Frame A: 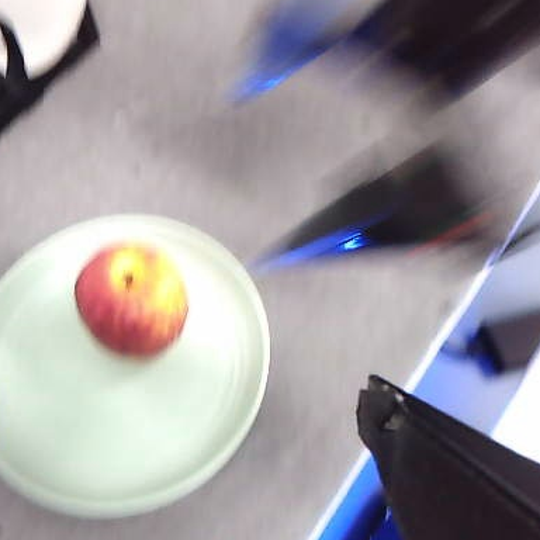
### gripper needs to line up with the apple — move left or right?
left

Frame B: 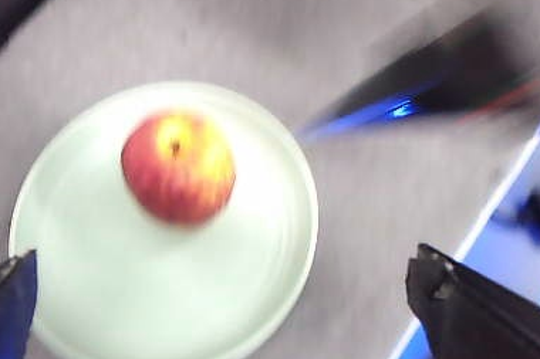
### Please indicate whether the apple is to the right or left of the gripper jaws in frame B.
left

